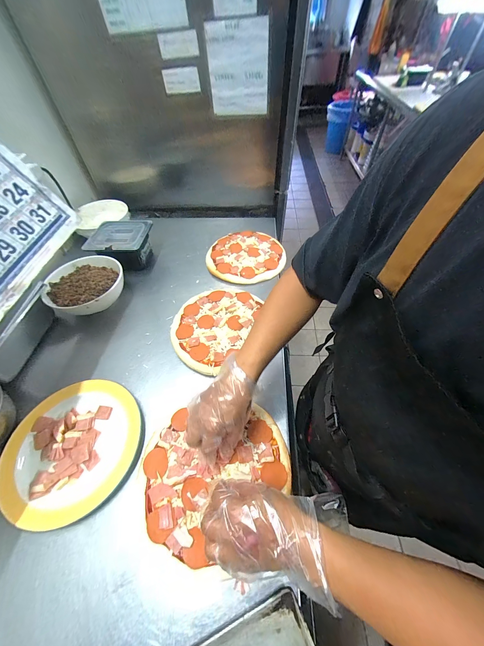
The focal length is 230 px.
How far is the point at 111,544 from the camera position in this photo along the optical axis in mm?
371

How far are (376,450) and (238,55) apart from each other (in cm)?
100.8

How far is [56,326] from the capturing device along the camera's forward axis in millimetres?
640

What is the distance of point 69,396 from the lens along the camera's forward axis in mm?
503

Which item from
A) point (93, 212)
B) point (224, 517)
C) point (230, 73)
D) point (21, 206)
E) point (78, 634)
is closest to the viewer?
point (224, 517)

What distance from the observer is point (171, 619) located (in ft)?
1.04

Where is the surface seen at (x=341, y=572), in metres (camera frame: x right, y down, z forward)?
(0.101, 0.253, 0.235)

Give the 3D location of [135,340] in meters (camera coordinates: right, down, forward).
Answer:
(-0.273, 0.045, 0.598)

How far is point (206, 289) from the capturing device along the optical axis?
2.266 feet

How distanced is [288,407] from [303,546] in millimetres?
258

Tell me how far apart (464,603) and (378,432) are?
0.501ft

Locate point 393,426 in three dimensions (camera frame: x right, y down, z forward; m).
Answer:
(0.148, 0.101, 0.228)

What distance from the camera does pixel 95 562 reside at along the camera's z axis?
362mm

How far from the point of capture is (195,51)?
26.88 inches

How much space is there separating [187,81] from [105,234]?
0.53 metres

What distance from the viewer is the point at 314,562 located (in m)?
0.25

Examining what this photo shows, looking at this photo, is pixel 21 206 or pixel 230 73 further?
pixel 230 73

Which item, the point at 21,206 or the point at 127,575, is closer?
the point at 127,575

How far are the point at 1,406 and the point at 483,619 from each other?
72.9cm

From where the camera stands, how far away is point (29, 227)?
40.6cm

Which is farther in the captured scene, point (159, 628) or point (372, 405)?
point (159, 628)

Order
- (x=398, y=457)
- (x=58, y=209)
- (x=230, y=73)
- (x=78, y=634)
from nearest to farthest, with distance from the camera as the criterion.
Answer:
1. (x=398, y=457)
2. (x=78, y=634)
3. (x=58, y=209)
4. (x=230, y=73)

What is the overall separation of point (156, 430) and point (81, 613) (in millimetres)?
248
